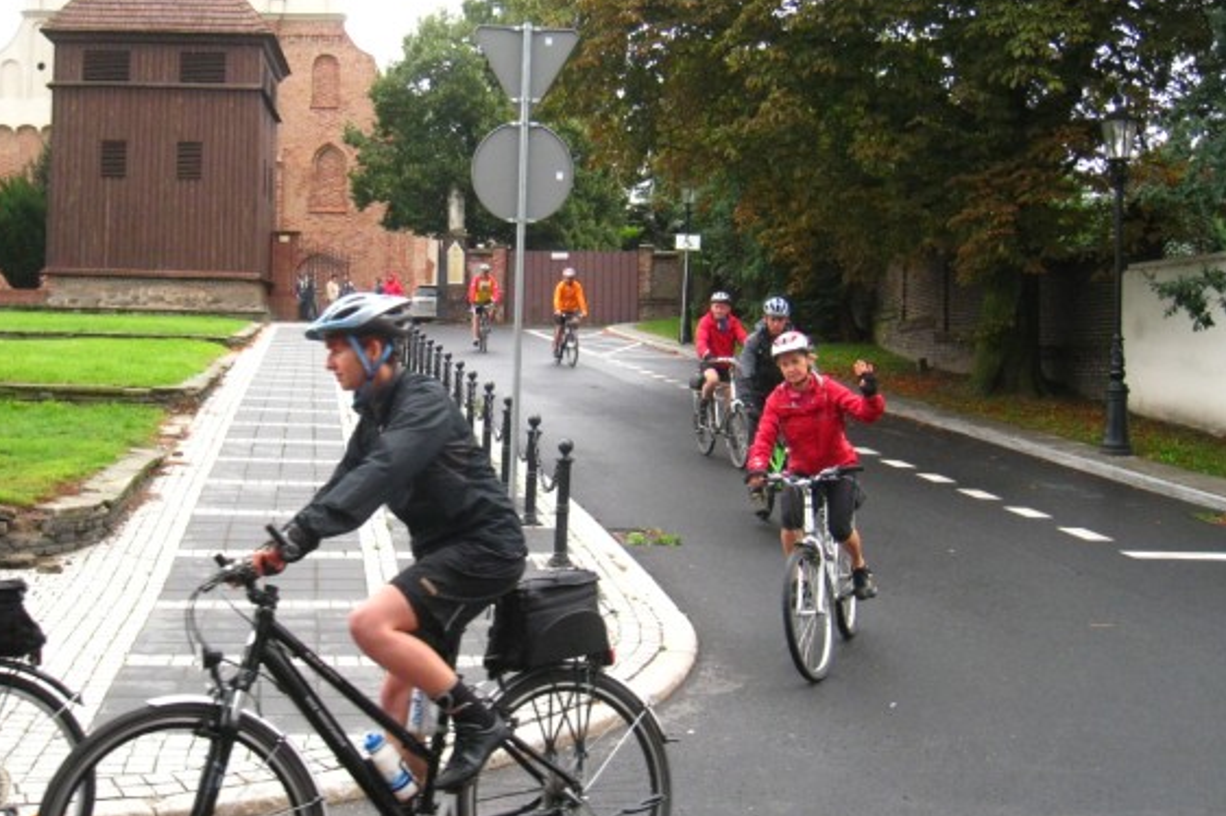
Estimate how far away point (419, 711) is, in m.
4.51
